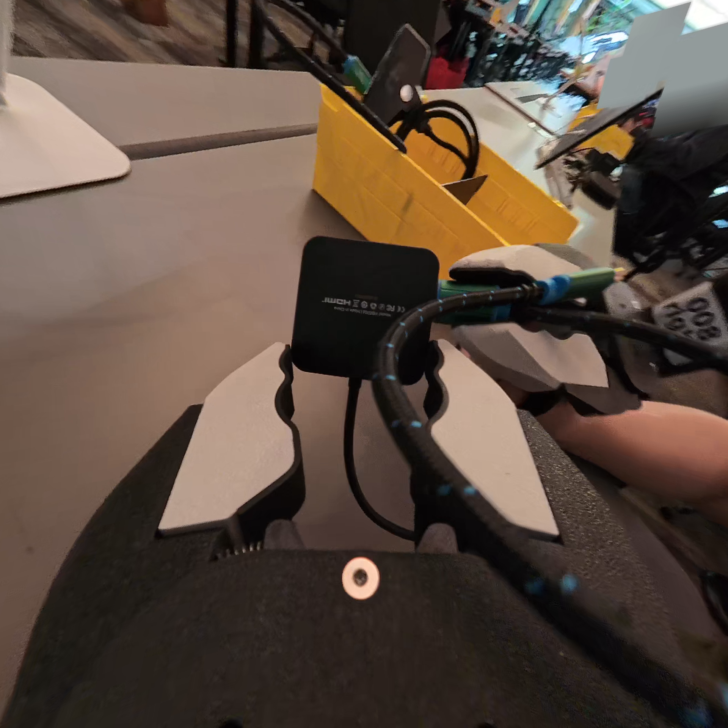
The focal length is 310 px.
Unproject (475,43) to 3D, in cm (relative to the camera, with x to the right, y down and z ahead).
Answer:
(148.8, -427.7, 407.0)

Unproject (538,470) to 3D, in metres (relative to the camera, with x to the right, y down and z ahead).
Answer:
(0.041, 0.025, 0.072)

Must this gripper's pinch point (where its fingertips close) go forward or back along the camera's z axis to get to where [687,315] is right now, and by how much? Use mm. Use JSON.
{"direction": "forward", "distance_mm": 29}

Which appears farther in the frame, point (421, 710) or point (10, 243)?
point (10, 243)

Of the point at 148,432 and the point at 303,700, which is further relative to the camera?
the point at 148,432

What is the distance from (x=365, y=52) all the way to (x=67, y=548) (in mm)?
1463

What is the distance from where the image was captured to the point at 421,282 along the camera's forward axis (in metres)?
0.126

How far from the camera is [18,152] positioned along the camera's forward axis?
246 mm

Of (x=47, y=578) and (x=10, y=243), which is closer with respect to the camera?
(x=47, y=578)

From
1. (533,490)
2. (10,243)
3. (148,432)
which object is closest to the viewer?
(533,490)

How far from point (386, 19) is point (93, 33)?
6.181 ft

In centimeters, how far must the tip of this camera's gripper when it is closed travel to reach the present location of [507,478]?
8.8

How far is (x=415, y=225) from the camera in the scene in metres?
0.318

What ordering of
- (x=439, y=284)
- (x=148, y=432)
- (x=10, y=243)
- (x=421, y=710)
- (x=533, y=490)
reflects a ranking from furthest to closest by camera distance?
(x=10, y=243) > (x=148, y=432) > (x=439, y=284) > (x=533, y=490) > (x=421, y=710)

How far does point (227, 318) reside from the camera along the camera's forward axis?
243 millimetres

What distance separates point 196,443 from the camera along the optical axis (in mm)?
77

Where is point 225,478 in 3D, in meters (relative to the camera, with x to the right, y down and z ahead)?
(-0.031, 0.026, 0.069)

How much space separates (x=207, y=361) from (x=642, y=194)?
2158 millimetres

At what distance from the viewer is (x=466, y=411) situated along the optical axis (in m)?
0.089

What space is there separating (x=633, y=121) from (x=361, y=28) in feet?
5.141

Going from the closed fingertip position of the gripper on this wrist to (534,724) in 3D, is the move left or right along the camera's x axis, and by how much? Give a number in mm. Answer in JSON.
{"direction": "right", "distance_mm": 22}

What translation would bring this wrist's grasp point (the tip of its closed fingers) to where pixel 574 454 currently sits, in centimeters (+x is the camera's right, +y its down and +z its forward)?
(21.1, 9.8, 16.1)

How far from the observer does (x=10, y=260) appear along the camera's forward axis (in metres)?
0.204

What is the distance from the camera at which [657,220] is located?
1.498 meters

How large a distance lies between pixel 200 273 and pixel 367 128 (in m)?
0.210

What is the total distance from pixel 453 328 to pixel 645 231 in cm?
209.4

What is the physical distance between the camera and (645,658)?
0.045 m
